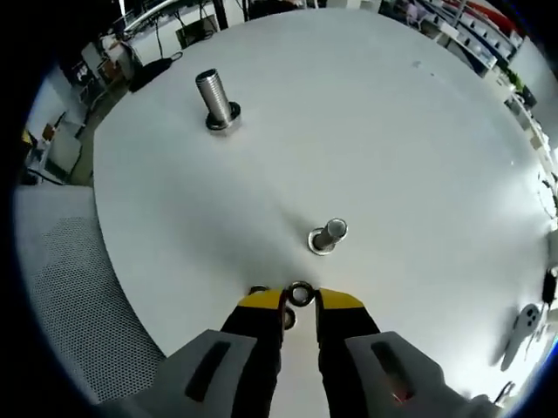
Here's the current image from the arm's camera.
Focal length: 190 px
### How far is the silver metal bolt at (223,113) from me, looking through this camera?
13.9 centimetres

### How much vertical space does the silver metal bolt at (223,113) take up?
6.5 centimetres

